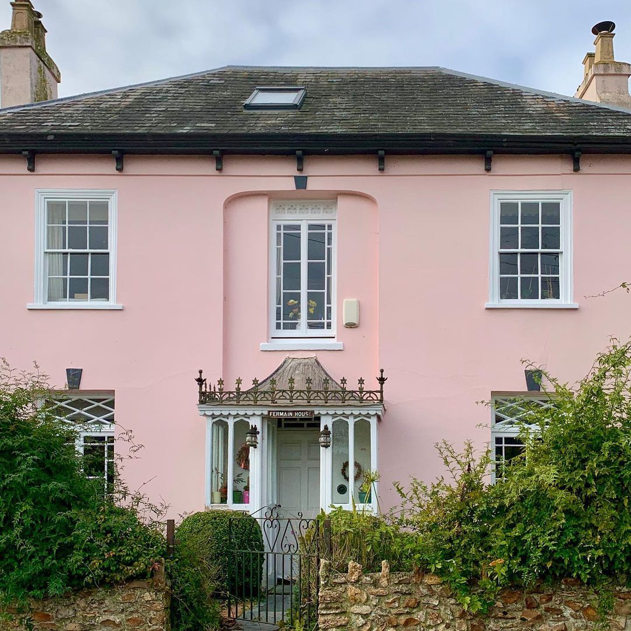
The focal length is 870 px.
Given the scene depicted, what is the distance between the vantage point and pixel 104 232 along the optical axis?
1390 cm

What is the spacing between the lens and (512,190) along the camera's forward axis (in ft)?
44.8

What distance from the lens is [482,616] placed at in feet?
27.2

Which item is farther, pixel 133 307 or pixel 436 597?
pixel 133 307

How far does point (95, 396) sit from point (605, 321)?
8.01 metres

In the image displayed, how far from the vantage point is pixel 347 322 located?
13.5 meters

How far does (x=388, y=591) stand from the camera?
330 inches

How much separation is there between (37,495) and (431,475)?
6643 millimetres

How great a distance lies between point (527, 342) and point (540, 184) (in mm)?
2497

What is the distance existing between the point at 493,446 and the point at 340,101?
6443 millimetres

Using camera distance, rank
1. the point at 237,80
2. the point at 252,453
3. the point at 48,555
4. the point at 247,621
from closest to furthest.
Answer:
the point at 48,555 → the point at 247,621 → the point at 252,453 → the point at 237,80

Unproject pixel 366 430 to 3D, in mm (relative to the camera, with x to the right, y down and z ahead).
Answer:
(772, 1744, 13102)

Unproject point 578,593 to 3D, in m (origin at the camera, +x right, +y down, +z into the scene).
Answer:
(2.51, 2.66, 8.27)

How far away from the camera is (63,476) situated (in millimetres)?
8445

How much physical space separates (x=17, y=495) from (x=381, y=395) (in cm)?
592

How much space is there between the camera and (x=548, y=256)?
13672mm

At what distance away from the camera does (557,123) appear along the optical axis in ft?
45.8

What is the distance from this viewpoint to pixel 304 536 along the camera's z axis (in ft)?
32.1

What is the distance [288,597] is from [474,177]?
6937 mm

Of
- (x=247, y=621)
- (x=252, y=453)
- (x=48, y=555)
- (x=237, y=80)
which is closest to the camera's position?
(x=48, y=555)

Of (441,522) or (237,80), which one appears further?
(237,80)

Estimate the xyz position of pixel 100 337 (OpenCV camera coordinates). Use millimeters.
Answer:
(-3341, 341, 13492)

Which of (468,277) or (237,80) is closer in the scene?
(468,277)
